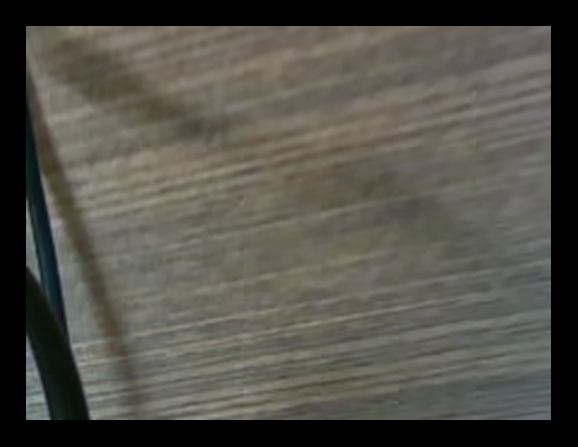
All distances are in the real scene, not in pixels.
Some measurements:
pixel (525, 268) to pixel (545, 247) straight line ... 0.2 inches
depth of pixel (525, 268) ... 5.9 inches
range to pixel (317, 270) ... 5.8 inches
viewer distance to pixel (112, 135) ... 5.7 inches
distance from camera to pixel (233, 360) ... 5.8 inches
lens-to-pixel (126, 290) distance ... 5.7 inches
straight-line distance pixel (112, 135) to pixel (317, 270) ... 1.8 inches
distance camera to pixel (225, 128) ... 5.8 inches
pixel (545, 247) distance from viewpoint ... 5.9 inches
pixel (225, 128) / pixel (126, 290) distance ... 1.4 inches
